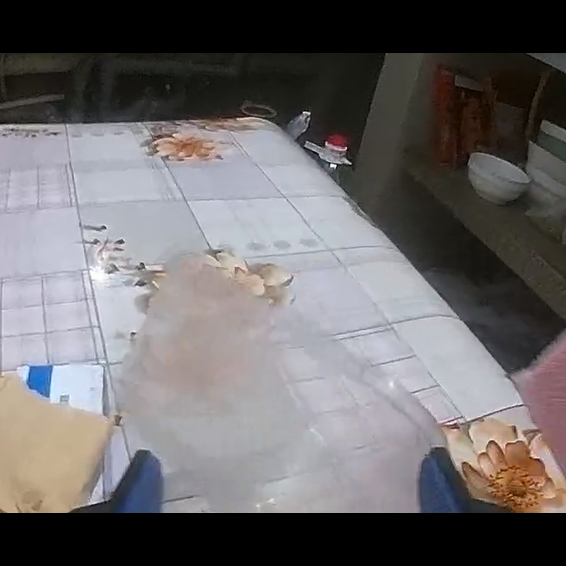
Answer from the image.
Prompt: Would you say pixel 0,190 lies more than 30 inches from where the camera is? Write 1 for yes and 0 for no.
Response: 0

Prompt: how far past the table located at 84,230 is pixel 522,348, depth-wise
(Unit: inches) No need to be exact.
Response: Looks like 30 inches.

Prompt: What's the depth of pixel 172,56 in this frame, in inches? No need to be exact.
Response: Around 51 inches.

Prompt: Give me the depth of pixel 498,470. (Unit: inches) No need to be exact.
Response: Approximately 11 inches.

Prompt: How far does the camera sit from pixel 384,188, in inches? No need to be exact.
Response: I'd estimate 44 inches.

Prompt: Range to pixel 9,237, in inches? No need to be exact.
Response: 15 inches or so.

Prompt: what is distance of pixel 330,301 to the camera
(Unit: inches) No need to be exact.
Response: Roughly 15 inches from the viewpoint.

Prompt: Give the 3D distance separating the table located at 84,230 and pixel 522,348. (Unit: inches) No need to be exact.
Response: It's about 42 inches.

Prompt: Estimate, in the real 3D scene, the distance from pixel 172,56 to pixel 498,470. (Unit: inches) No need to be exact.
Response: Best guess: 51 inches.

